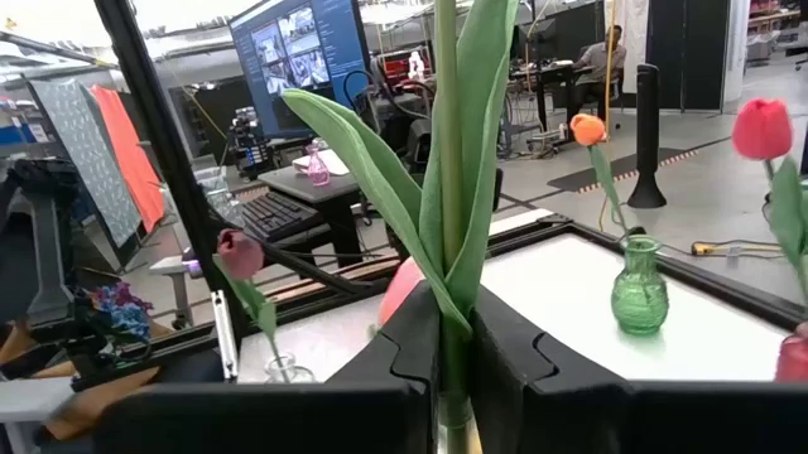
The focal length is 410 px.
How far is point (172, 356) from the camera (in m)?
0.747
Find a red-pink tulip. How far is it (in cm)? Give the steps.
Position in the image: (761, 133)
Edge pixels: (762, 100), (762, 159)
Size in the image = 159 − 100 = 59 px
True size ≈ 4.2 cm
Depth = focal length × true size / size in the image = 410 × 4.2 / 59 = 29.2 cm
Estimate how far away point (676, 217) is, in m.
2.861
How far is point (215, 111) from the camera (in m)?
4.512
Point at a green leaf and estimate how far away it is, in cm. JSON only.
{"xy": [787, 191], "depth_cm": 30.2}
